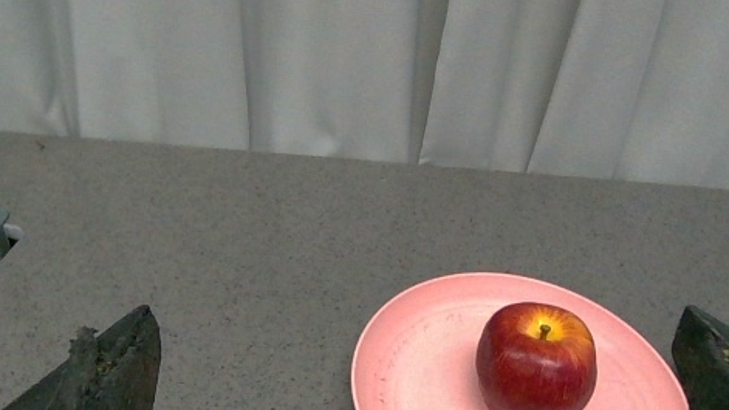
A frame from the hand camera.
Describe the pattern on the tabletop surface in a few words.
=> fine dark speckles
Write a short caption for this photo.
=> Red apple on a pink plate
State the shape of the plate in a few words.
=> round with a raised rim
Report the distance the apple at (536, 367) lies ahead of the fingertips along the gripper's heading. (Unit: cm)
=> Roughly 20.1 centimeters.
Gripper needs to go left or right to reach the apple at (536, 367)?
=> For the apple at (536, 367), it's right.
